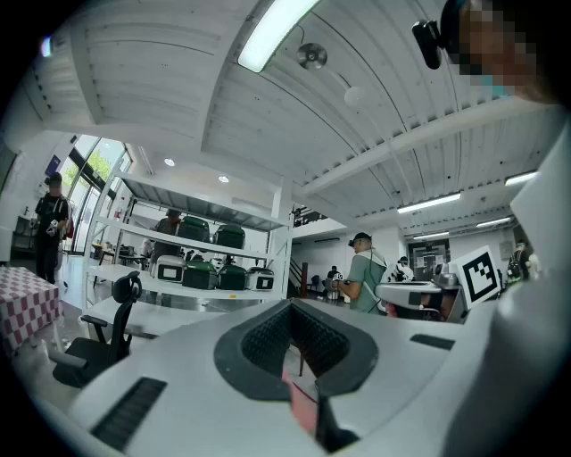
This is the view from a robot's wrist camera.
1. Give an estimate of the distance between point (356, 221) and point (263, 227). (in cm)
Somewhere around 292.3 cm.
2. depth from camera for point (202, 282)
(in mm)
Close to 1067 mm.
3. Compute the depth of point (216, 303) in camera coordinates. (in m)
The camera is 3.007 m from point (216, 303).
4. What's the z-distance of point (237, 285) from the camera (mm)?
Its depth is about 1300 mm.
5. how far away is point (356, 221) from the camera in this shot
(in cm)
That's 363.2 cm.
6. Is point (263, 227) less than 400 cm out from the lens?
yep
